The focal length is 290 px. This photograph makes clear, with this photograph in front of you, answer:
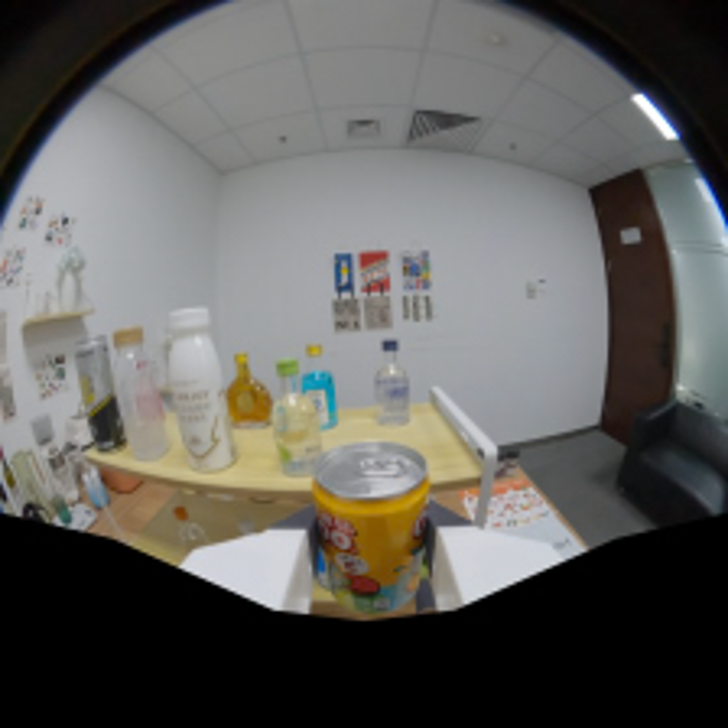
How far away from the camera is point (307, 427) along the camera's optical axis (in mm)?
217

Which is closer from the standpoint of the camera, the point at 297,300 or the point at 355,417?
the point at 355,417

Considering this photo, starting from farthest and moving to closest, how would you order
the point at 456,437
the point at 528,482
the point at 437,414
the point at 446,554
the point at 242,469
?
the point at 528,482 > the point at 437,414 > the point at 456,437 > the point at 242,469 > the point at 446,554

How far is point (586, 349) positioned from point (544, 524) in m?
2.353

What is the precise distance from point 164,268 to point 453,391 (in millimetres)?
2168

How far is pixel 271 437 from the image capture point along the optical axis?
0.306 meters

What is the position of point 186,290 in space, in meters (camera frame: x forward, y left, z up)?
(1.560, 1.167, 0.495)

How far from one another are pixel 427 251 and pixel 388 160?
0.831 metres

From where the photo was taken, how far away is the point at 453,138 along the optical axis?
153.5cm

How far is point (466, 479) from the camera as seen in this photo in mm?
201

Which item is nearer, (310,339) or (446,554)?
(446,554)

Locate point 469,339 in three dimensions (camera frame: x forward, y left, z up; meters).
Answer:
(2.020, -0.788, 0.197)

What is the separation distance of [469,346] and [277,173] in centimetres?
203.9

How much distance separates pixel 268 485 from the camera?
8.14 inches

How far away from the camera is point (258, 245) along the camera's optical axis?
1904 millimetres

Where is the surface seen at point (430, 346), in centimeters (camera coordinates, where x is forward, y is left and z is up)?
(203.0, -48.4, 14.5)

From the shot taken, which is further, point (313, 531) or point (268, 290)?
point (268, 290)

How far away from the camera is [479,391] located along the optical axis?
209.0cm

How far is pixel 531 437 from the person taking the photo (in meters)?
2.167

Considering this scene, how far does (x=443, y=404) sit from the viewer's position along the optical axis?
32.2 cm

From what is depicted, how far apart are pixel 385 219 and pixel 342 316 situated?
0.791m

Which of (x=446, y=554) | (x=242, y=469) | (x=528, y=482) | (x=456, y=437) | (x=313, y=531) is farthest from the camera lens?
(x=528, y=482)

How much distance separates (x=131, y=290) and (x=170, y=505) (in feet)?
3.985
